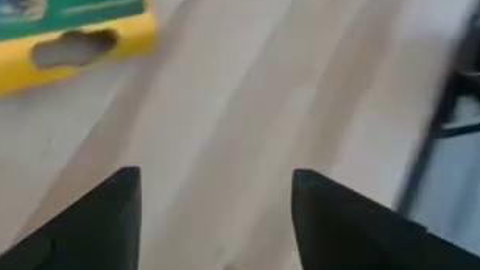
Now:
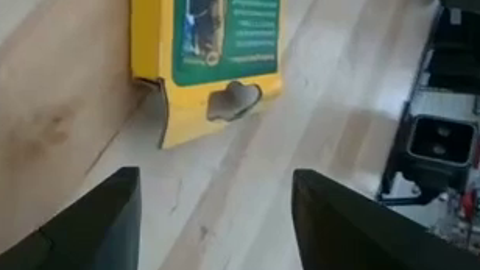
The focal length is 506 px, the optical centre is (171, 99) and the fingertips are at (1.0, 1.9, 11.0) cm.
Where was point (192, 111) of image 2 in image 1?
[12, 63]
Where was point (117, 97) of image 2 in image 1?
out of view
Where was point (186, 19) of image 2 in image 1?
out of view
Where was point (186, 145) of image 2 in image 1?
[28, 93]
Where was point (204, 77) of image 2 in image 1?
[26, 31]
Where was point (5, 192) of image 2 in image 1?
out of view
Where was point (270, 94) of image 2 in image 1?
[136, 35]
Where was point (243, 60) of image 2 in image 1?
[85, 8]
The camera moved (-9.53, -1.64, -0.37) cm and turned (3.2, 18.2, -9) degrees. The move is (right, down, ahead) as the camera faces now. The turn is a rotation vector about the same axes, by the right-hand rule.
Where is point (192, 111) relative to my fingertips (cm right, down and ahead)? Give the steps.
In image 1: (12, 63)
Lens distortion: small
Without the rotation = (12, 63) rotated by (-3.2, -18.2, 9) degrees = (-183, 45)
Disparity in x = -183 - 192 = -375 px
Pixels from centre = -183 - 171 = -354 px
Depth = (focal length × move right - pixels from centre × move ahead) / disparity = (506 × (-9.53) - (-354) × (-0.37)) / (-375) = (-4822.18 - 130.98) / (-375) = -4953.16 / (-375) = 13.2 cm
Right of the camera = (x - centre x) × depth / focal length = (192 - 171) × 13.2 / 506 = 0.5 cm
Down from the camera = (y - centre y) × depth / focal length = (111 - 99) × 13.2 / 506 = 0.3 cm
Offset = (right, down, depth) - fingertips = (0.5, 0.3, 13.2) - (1.0, 1.9, 11.0) = (-0.5, -1.6, 2.2) cm
Would the fingertips close on that exact spot? no
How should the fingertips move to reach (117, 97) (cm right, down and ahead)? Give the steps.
In image 1: out of view, so can't triangulate
Depth by eye ≈ 12.5 cm
Right of the camera = (x - centre x) × depth / focal length = (117 - 171) × 12.5 / 506 = -1.3 cm
Down from the camera = (y - centre y) × depth / focal length = (97 - 99) × 12.5 / 506 = 0.0 cm
Offset = (right, down, depth) - fingertips = (-1.3, 0.0, 12.5) - (1.0, 1.9, 11.0) = (-2.3, -1.9, 1.5) cm
Would the fingertips close on that exact spot? no
